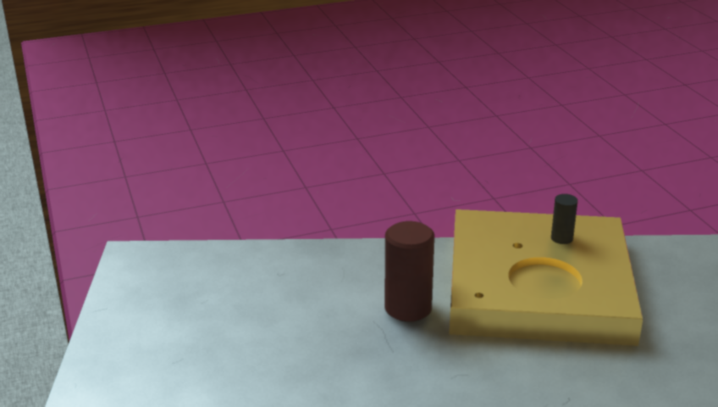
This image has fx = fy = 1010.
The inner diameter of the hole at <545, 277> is 3.6 cm.
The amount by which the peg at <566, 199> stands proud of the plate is 2.4 cm.
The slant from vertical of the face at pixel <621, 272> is 90°.
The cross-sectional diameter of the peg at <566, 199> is 1.2 cm.
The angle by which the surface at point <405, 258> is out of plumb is 0°.
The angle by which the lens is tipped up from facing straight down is 59°.
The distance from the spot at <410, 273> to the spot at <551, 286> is 7.5 cm.
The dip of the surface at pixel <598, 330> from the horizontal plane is 90°.
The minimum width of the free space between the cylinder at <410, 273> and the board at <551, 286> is 0.9 cm.
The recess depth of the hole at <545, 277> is 0.5 cm.
